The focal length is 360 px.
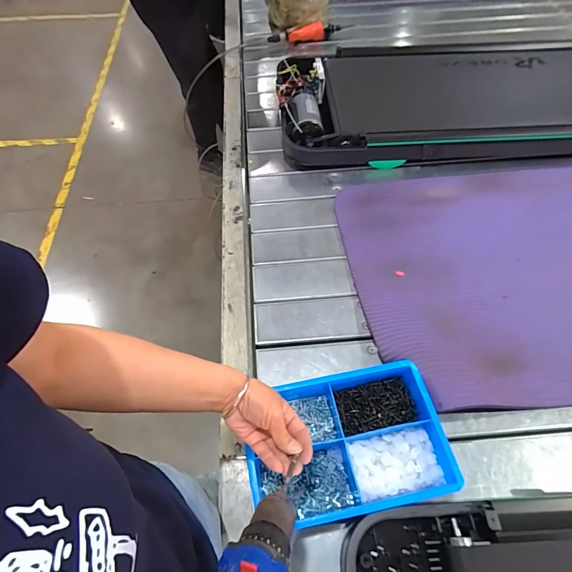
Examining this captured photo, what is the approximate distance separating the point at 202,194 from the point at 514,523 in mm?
1736

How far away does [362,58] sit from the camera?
44.16 inches

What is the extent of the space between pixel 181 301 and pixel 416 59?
1.20m

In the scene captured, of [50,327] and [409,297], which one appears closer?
[50,327]

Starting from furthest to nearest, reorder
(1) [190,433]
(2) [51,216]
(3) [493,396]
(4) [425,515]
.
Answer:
(2) [51,216]
(1) [190,433]
(3) [493,396]
(4) [425,515]

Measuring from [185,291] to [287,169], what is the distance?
79.1 cm

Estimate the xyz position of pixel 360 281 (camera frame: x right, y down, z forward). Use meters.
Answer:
(0.162, -0.010, 0.793)

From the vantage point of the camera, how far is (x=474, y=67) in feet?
3.64

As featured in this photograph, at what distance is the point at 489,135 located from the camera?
0.92m

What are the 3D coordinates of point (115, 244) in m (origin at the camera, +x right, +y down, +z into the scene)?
(-0.820, -0.200, 1.716)

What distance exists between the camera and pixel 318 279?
0.80 metres

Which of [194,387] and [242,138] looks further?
[242,138]

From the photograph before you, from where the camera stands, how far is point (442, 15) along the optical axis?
1.42 m

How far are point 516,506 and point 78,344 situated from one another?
23.48 inches

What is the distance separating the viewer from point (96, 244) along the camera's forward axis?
5.665ft

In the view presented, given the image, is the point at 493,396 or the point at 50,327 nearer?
the point at 50,327

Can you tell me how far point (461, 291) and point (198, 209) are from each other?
1382 millimetres

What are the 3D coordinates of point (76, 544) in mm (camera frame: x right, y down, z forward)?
(-98, 121, 164)

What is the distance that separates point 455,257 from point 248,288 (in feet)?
1.50

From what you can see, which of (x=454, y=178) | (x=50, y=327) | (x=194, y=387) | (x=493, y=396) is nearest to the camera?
(x=50, y=327)

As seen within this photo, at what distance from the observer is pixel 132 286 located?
5.258 feet

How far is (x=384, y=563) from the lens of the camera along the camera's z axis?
1.737 feet

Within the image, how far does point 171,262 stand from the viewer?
1650mm
